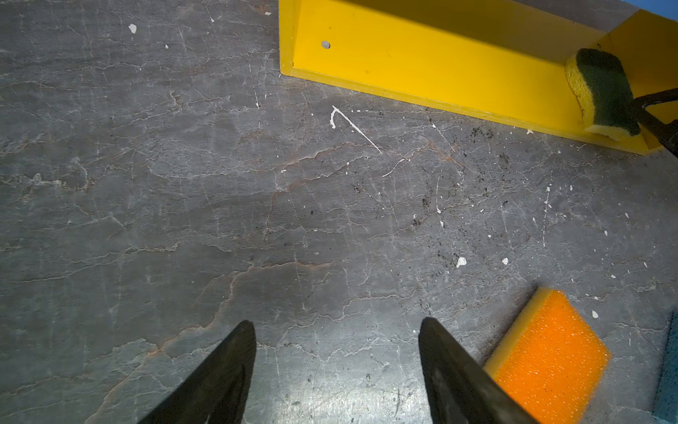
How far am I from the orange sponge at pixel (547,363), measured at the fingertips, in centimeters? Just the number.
22.2

